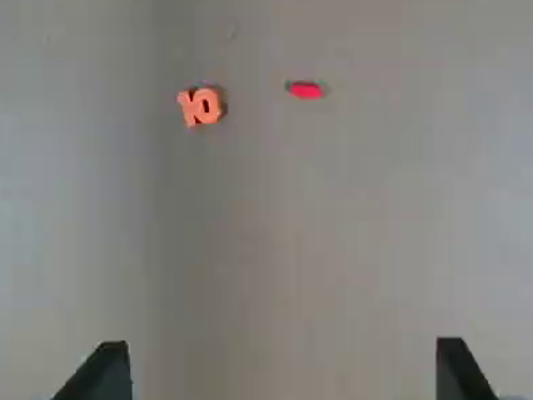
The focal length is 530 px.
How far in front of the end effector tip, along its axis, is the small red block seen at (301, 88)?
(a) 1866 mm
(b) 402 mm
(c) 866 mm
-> b
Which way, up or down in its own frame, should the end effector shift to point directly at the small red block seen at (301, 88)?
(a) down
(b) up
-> b
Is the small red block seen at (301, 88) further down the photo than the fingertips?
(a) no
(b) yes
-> a
